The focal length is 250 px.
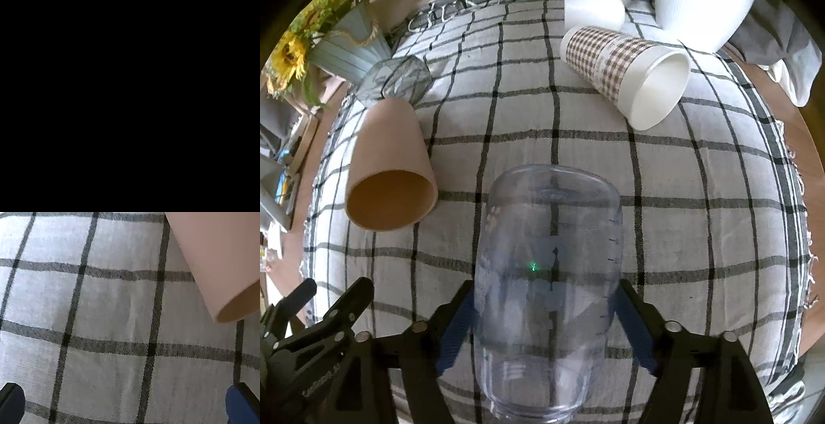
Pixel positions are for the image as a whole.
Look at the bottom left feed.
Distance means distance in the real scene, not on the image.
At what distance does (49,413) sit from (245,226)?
0.548ft

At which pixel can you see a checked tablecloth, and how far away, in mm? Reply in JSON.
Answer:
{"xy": [47, 283], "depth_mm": 182}

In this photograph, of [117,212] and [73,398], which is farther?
[117,212]

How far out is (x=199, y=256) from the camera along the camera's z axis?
0.133 meters

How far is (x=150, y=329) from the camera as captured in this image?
16.6 cm

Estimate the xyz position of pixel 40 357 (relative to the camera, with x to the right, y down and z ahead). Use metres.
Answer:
(-0.064, 0.028, 0.167)

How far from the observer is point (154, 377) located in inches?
6.20

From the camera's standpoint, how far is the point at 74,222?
19.7 centimetres

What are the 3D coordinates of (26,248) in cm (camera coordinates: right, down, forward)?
(-9.0, -6.0, 19.4)

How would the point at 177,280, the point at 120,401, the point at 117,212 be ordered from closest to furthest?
1. the point at 120,401
2. the point at 177,280
3. the point at 117,212

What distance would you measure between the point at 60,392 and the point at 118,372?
0.141 feet

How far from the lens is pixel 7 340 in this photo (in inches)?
6.78

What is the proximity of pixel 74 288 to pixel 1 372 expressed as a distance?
0.086 metres

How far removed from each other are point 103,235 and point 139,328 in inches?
3.21

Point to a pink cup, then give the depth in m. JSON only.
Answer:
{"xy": [228, 234], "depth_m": 0.113}

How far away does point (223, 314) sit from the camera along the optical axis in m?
0.152

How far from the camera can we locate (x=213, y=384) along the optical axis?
6.01 inches

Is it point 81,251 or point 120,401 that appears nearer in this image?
point 120,401

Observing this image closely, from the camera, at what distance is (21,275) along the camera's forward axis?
0.612 feet
